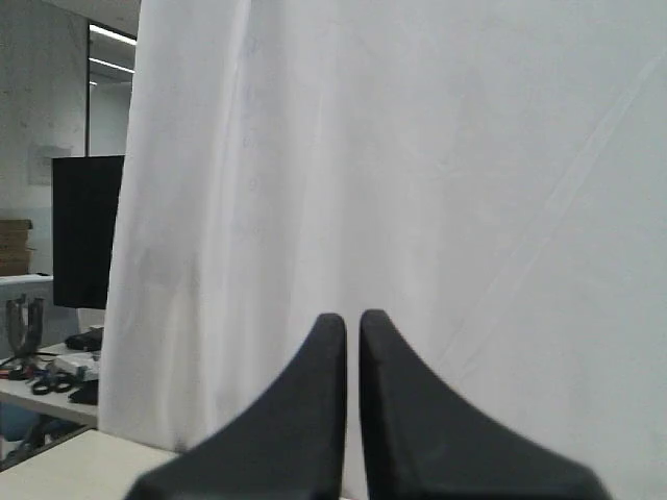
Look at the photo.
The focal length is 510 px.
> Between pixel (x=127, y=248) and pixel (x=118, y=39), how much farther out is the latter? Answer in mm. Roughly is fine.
About 3511 mm
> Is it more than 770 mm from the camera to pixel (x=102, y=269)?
Yes
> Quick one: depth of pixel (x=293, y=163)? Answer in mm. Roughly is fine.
About 829 mm
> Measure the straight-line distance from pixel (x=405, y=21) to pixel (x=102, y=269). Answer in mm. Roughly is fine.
About 920 mm
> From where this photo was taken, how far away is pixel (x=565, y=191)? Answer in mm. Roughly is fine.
About 687 mm
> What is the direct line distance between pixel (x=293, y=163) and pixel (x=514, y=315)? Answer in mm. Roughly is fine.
About 404 mm
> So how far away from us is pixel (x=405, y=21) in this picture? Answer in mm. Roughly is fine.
About 757 mm
